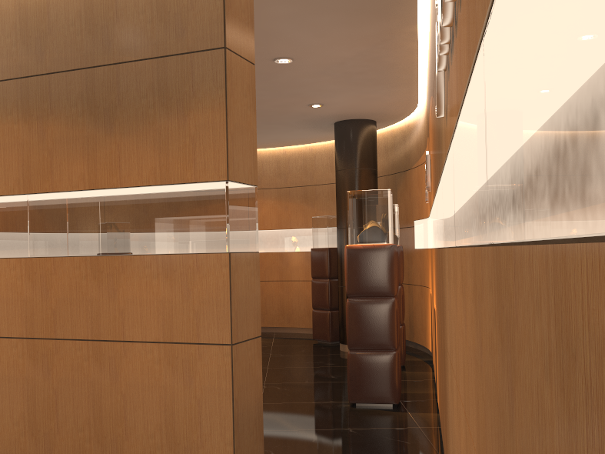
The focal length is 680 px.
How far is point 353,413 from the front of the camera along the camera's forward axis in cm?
601

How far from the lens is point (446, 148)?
9.99 feet

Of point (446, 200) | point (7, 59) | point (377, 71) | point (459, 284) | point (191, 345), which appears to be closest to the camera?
point (459, 284)

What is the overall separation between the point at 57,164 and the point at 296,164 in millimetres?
8045

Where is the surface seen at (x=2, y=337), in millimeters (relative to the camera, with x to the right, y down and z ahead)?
(-1949, 717, 4363)

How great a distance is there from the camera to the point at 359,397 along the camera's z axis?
20.5ft

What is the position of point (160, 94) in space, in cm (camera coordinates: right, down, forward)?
(-83, -77, 399)

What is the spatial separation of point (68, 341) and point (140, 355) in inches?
20.9

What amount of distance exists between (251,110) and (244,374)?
5.17 feet

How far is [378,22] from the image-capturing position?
18.6 ft

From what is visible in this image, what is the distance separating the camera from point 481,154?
1429 mm

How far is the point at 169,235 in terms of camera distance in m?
3.95

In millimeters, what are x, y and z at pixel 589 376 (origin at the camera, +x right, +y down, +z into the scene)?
(220, 115, 526)

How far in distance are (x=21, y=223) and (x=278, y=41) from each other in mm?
2866

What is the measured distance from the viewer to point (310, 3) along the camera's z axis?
519 cm

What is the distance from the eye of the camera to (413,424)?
5603 mm

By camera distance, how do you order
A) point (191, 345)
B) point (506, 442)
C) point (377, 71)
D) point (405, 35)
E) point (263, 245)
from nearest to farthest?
point (506, 442) < point (191, 345) < point (405, 35) < point (377, 71) < point (263, 245)

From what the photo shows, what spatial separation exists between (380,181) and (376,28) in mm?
5105

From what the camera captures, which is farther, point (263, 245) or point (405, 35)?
point (263, 245)

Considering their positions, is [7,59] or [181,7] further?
[7,59]

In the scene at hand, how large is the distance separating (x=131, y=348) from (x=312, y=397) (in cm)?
308

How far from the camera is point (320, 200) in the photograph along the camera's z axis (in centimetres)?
1184

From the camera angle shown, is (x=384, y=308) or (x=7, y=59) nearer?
(x=7, y=59)
